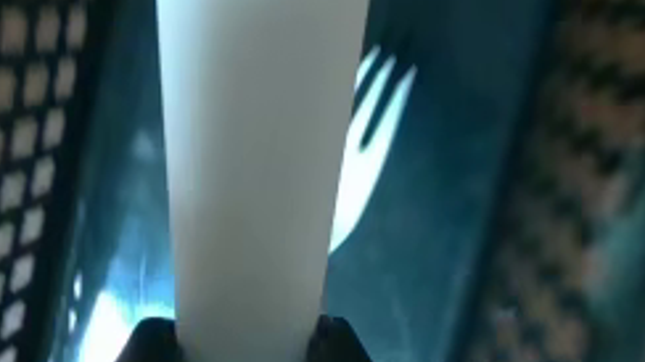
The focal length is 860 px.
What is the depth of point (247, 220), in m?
0.093
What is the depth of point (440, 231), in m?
0.205
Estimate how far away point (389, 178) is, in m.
0.207
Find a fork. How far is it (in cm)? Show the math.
Location: (387, 75)
Edge pixels: (335, 253), (391, 57)
Apparent size = √((391 − 335)² + (253 − 57)²) = 204 px
Real size ≈ 5.0 cm
Distance from the camera = focal length × real size ÷ apparent size = 860 × 5.0 ÷ 204 = 21.1 cm
